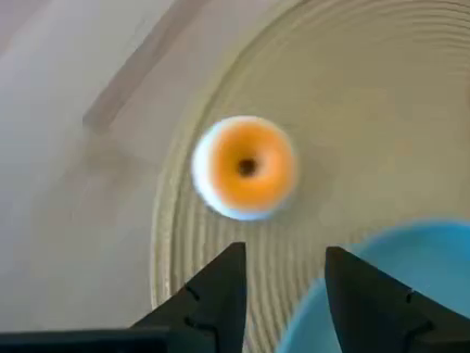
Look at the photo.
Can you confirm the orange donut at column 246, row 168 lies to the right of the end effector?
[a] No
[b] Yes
[a]
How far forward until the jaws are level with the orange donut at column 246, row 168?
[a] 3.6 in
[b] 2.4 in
[b]
